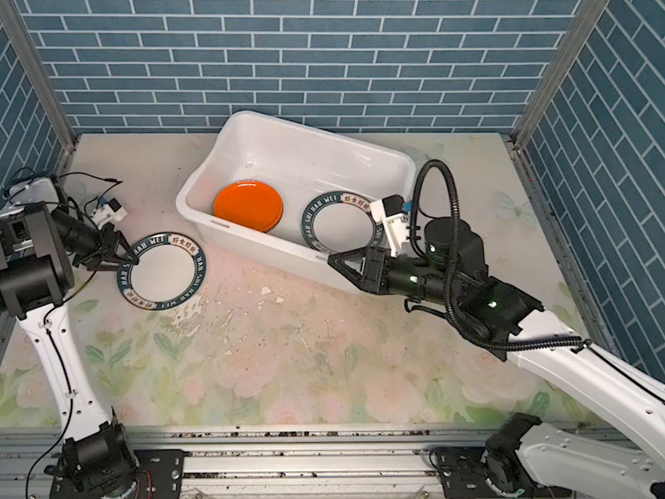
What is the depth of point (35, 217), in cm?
63.1
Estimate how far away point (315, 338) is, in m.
0.899
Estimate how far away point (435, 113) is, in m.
1.224
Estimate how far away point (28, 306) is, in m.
0.615
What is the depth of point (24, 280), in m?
0.615
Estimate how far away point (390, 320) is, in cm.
92.1
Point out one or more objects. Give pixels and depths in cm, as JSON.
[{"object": "orange plate", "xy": [256, 204], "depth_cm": 106.3}]
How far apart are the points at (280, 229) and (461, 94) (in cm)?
56.5
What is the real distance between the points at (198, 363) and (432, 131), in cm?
82.7
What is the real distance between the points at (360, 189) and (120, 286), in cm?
57.8
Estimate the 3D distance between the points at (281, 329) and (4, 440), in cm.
50.9
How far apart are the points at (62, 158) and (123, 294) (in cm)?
49.4
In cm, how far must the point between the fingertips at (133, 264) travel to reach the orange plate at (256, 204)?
29.0
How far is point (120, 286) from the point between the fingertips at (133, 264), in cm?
5.3
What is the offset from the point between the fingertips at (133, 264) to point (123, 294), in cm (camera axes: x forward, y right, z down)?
-4.1, -0.7, 5.1
